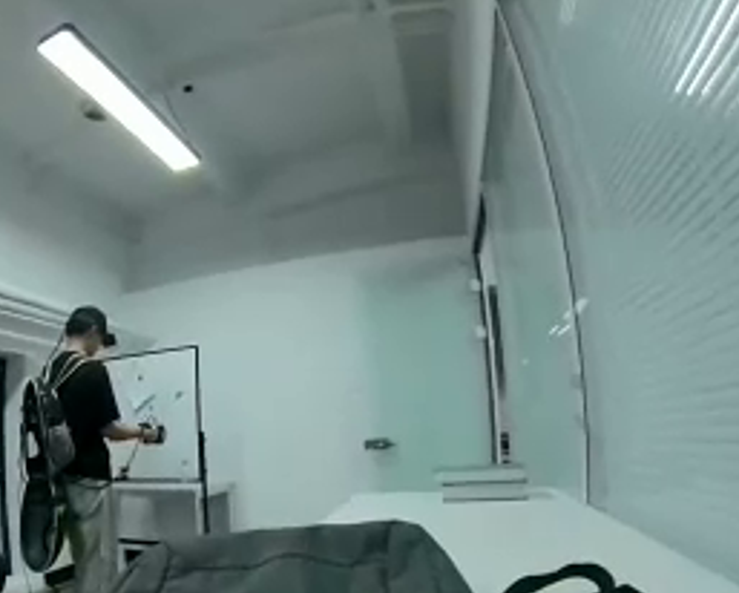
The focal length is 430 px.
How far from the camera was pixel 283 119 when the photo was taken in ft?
11.622

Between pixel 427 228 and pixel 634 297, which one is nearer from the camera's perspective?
pixel 634 297

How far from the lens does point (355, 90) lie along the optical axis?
3359mm

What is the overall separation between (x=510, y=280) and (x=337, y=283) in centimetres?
181.0

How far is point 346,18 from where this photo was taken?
2.529m

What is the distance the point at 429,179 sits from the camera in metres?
3.736

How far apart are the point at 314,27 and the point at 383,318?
2.055 m

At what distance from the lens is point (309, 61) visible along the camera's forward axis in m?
3.064

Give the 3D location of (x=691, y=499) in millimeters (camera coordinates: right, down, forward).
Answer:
(474, 260, 517)

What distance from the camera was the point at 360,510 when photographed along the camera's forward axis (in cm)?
103.8

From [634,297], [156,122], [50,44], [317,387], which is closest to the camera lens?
[634,297]

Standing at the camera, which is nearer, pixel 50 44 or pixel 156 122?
pixel 50 44

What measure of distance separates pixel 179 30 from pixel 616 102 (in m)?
2.809

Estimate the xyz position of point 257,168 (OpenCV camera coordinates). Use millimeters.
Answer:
(-1010, -1216, 4031)

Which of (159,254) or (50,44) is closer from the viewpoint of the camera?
(50,44)

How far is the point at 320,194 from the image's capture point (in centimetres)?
388.9

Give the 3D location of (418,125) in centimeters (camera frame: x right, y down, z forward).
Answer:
(42.5, -145.7, 377.0)

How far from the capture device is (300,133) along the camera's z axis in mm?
3733

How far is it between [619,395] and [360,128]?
3.403 meters

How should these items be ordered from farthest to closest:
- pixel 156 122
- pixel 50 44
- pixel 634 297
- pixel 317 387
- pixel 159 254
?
pixel 159 254, pixel 317 387, pixel 156 122, pixel 50 44, pixel 634 297

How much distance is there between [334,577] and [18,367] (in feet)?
12.211

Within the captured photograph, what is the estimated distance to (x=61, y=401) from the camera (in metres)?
1.652

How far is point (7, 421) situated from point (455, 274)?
12.442 ft
